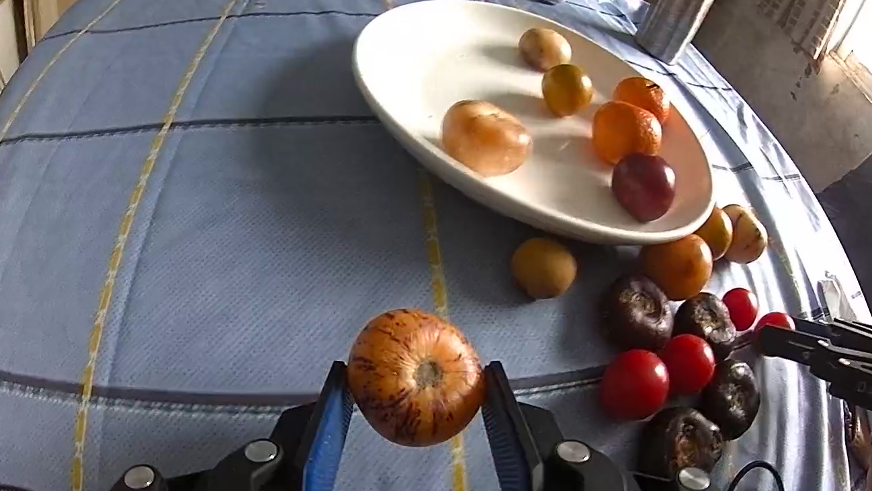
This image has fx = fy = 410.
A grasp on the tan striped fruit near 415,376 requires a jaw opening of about 1.3 inches.
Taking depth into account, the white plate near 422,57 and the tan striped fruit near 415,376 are 9.5 inches apart.
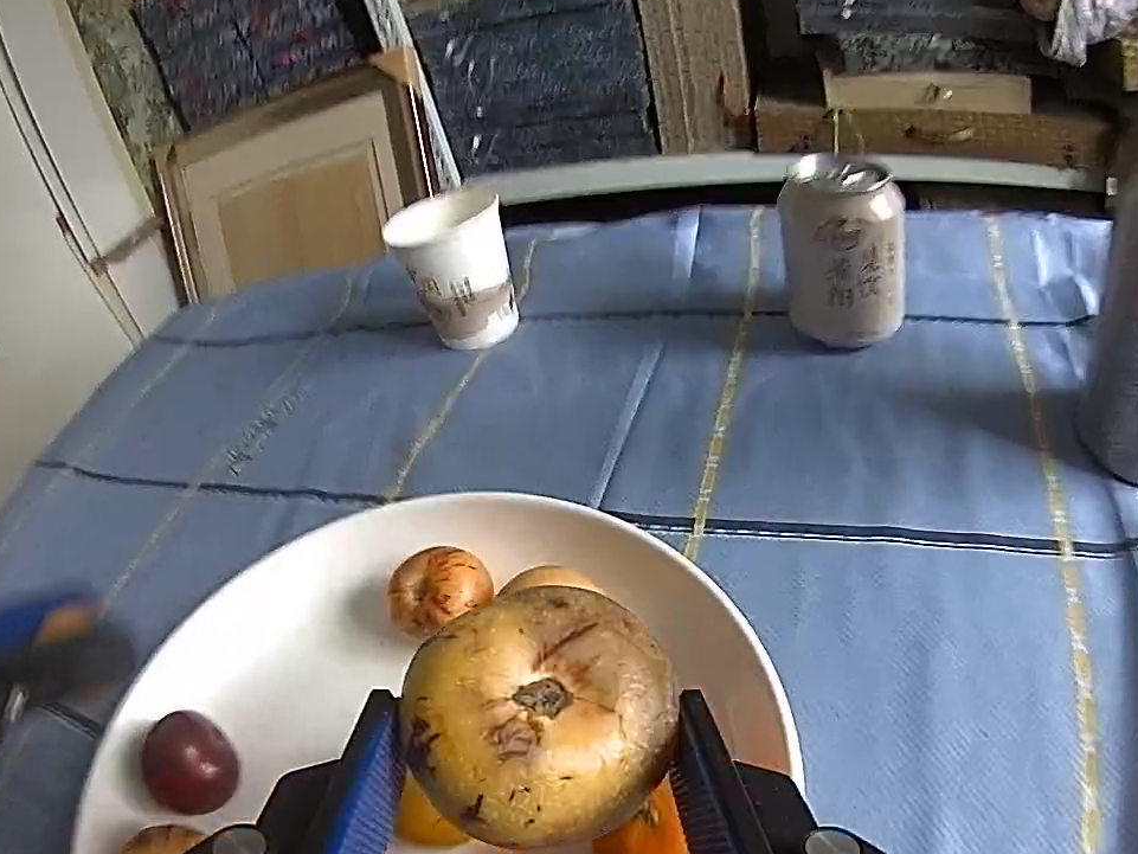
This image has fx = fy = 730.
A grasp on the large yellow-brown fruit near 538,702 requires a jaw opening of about 1.7 inches.
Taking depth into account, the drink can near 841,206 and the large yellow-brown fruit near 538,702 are 11.7 inches apart.
